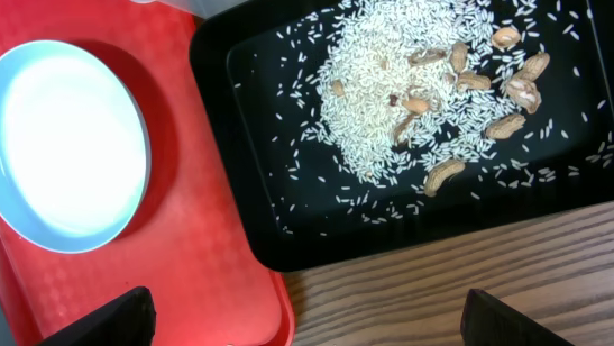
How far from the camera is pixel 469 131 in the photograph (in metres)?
0.255

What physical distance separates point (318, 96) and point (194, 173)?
0.406 feet

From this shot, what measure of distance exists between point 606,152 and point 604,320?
121mm

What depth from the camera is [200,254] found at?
0.320 meters

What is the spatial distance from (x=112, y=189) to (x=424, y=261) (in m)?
0.275

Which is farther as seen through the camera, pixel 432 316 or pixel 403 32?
pixel 432 316

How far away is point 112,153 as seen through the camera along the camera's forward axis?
0.321 meters

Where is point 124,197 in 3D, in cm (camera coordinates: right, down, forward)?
(-16.3, 2.1, 32.4)

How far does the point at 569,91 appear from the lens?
23.9cm

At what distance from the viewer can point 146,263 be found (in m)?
0.334

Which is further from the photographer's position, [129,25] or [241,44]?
[129,25]

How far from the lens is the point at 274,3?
24.8 centimetres

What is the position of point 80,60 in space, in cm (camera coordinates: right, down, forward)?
(-19.5, -9.7, 31.1)

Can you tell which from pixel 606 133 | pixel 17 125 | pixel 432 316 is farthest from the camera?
pixel 17 125

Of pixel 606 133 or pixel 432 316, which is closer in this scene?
pixel 606 133

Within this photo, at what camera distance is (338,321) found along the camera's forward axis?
0.995 feet

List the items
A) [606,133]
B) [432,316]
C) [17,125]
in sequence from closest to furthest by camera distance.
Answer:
1. [606,133]
2. [432,316]
3. [17,125]

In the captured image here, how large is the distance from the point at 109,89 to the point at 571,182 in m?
0.364

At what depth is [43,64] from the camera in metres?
0.321

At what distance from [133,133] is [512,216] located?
301 millimetres

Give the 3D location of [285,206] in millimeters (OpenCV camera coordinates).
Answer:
(-17, 27, 295)

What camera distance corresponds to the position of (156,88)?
1.003 feet

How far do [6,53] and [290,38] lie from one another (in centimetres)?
25.4
